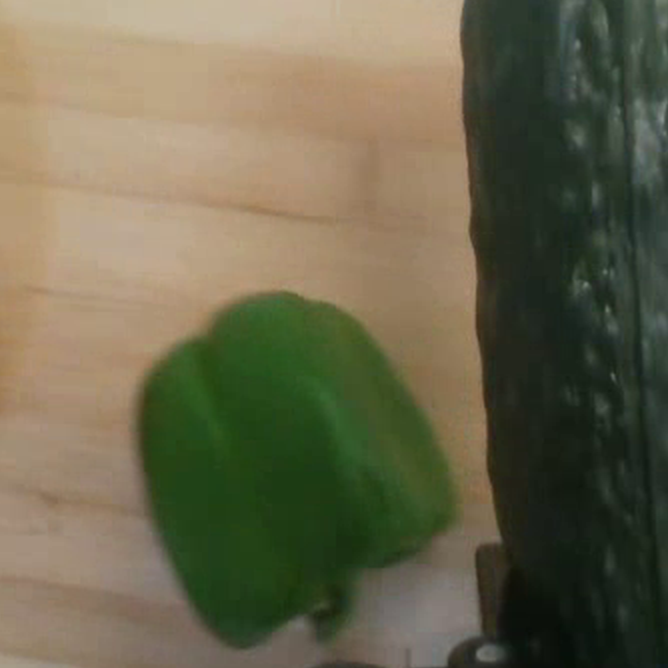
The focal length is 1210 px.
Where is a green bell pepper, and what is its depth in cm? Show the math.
Pixel: (285, 491)
Endpoints: (190, 338), (357, 580)
Span in the image = √((357 − 190)² + (580 − 338)²) = 294 px
Actual span ≈ 7.3 cm
Depth = focal length × actual span / span in the image = 1210 × 7.3 / 294 = 30.0 cm
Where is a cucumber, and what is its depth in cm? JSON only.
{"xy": [611, 329], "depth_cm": 14.5}
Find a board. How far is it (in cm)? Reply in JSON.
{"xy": [63, 169], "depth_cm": 36.0}
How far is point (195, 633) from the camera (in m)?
0.358
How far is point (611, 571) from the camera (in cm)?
15.2
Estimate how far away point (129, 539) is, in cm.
36.2
